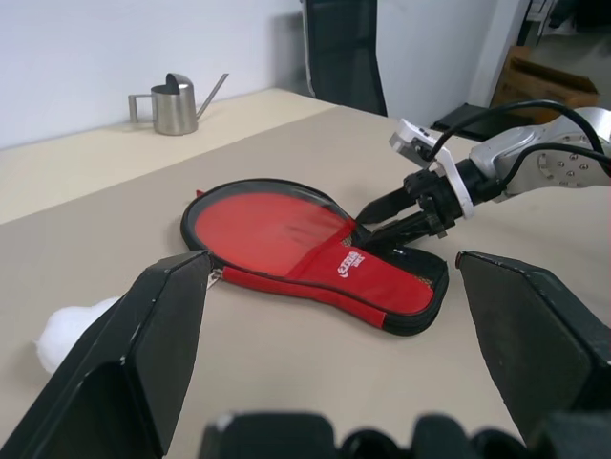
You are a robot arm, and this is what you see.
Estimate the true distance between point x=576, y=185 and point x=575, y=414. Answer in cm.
32.9
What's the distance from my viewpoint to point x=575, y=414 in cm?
6.1
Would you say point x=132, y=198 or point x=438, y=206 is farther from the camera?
point x=132, y=198
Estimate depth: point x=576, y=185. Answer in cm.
32.1
